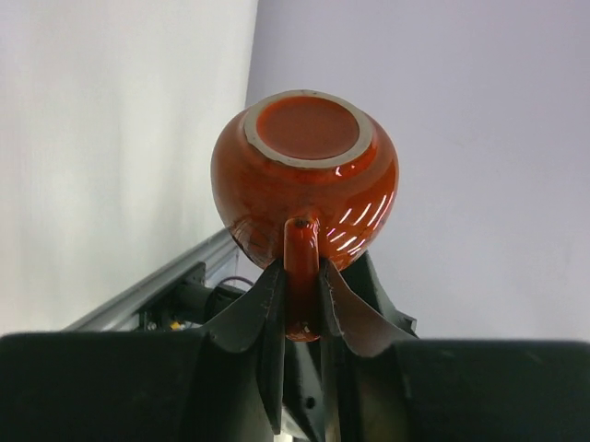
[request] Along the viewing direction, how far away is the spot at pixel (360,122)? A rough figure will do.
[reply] 15 cm
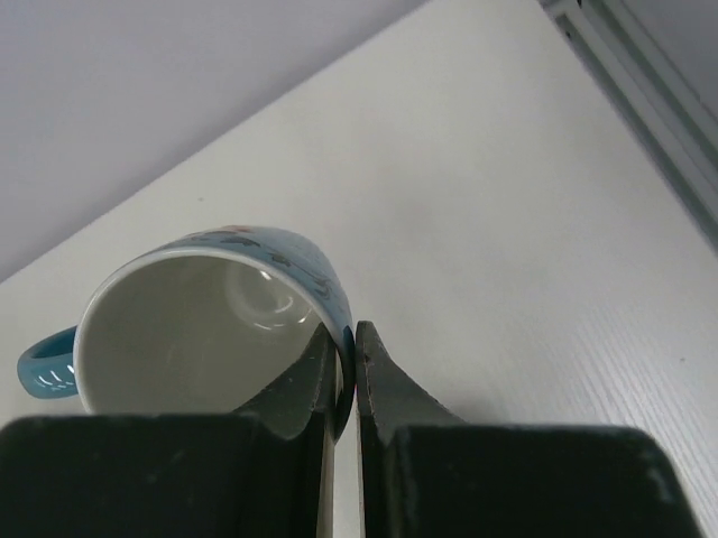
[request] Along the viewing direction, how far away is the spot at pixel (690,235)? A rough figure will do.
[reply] 25 cm
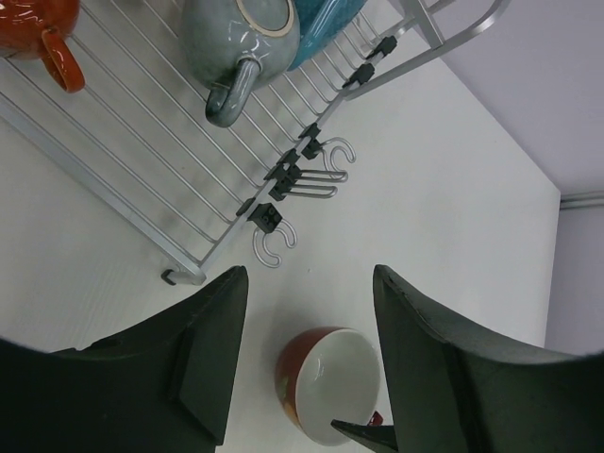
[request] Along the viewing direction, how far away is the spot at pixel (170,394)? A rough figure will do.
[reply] 7 cm
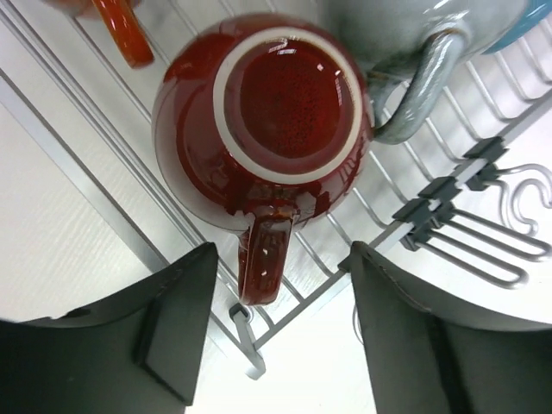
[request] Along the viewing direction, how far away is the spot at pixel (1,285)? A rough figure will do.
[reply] 22 cm
